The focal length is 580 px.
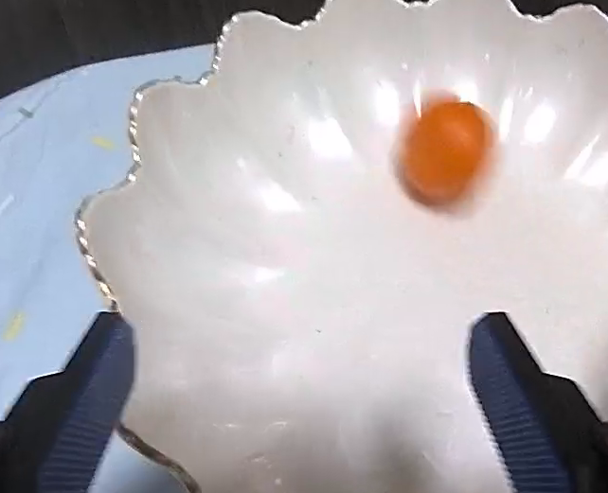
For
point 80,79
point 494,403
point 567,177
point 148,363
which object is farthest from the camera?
point 80,79

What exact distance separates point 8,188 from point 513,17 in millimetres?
286

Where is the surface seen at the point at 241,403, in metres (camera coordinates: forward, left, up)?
(0.209, 0.023, -0.058)

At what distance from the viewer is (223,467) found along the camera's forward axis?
0.172m

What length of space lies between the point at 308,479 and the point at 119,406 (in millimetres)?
108

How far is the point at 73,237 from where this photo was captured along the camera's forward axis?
27.2 cm

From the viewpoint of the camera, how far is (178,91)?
0.772ft

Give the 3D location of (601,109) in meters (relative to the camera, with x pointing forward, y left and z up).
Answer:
(0.261, -0.151, 0.065)

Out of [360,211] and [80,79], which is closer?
[360,211]

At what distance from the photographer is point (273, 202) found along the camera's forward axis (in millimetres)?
268

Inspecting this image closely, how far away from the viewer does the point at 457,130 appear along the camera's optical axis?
0.820 feet

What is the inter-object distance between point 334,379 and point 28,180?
0.196 m

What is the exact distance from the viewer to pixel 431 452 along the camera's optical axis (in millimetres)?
207

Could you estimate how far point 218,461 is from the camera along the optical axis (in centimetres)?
17.4

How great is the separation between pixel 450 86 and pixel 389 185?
6.2 cm

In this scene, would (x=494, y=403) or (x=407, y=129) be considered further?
(x=407, y=129)

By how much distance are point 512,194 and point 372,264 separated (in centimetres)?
8.2

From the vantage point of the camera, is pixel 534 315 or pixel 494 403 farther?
pixel 534 315

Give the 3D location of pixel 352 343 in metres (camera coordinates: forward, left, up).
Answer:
(0.235, -0.020, -0.040)

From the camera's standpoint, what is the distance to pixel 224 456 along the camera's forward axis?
179mm

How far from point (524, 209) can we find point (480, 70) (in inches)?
2.96

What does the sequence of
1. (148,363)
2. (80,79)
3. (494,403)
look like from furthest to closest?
(80,79) → (148,363) → (494,403)

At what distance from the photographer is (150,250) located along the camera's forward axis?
8.42 inches
